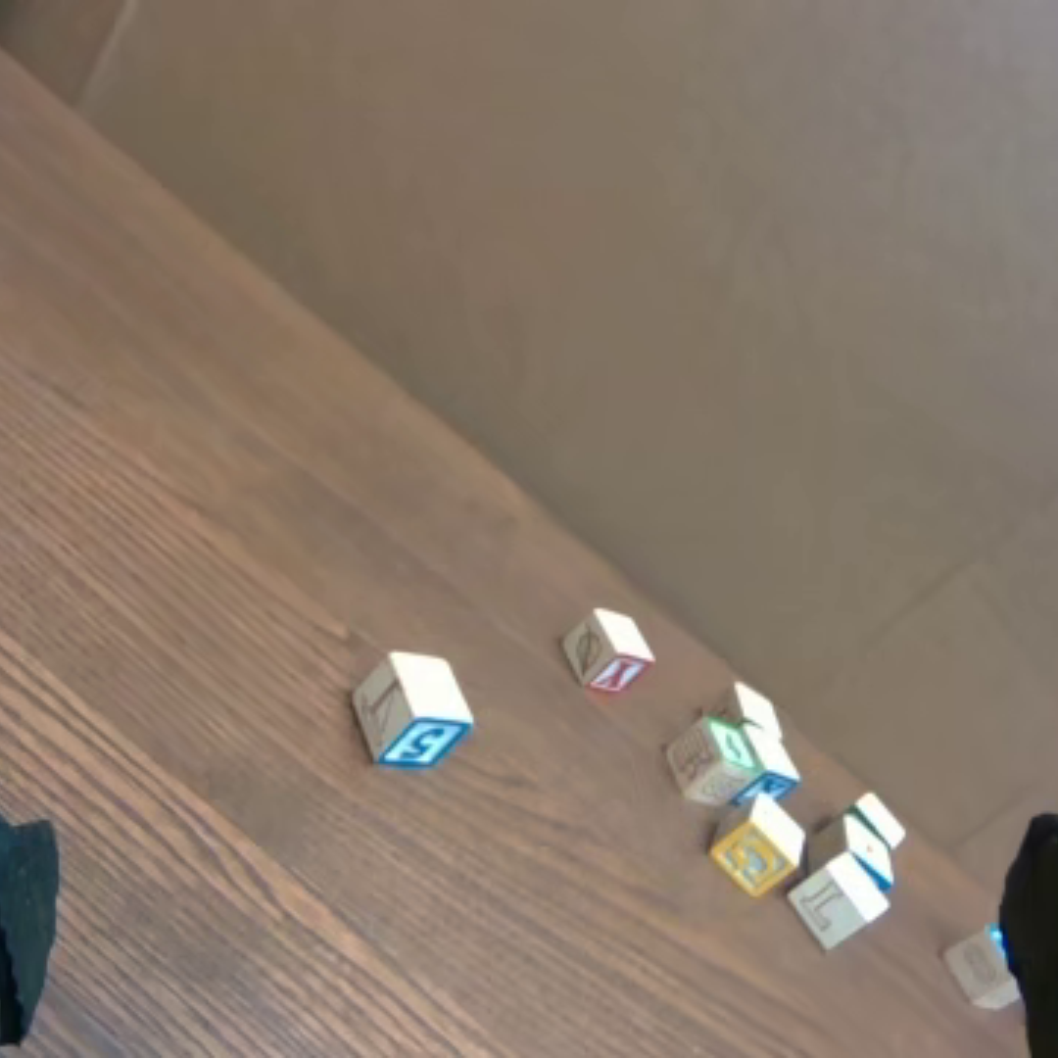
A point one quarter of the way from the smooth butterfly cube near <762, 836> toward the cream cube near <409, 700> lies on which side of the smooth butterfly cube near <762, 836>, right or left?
left
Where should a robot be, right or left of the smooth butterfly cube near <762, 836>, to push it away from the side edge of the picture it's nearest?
right
